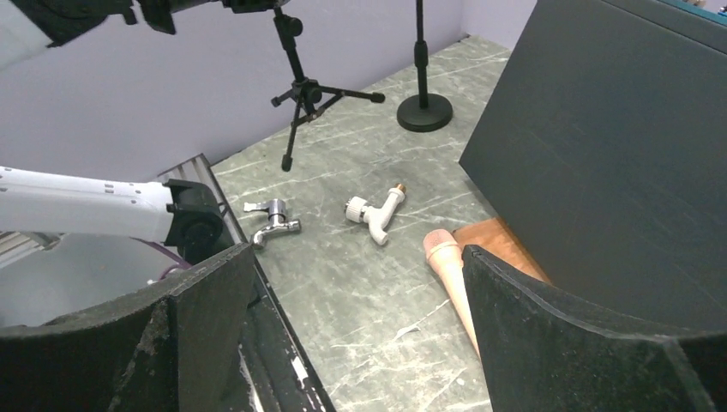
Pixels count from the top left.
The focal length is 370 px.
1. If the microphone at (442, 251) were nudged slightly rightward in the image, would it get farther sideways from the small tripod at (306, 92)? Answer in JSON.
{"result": "yes"}
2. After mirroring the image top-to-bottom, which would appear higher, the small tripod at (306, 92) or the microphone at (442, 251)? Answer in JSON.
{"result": "the microphone"}
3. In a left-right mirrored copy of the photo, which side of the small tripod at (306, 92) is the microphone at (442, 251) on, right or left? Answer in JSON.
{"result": "left"}
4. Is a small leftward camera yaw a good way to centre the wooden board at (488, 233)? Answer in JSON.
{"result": "no"}
